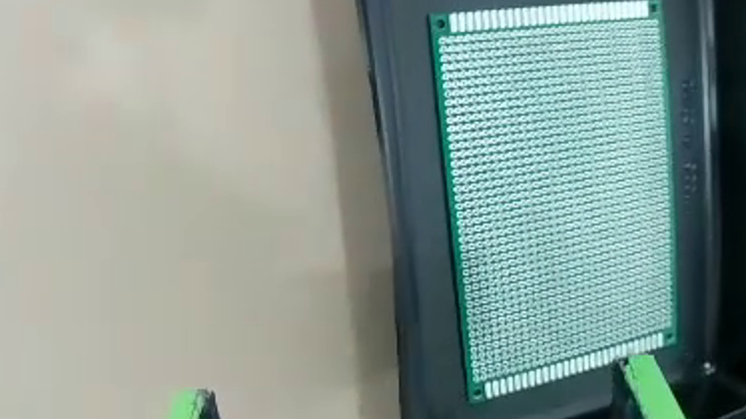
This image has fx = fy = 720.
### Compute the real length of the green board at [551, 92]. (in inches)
4.7in

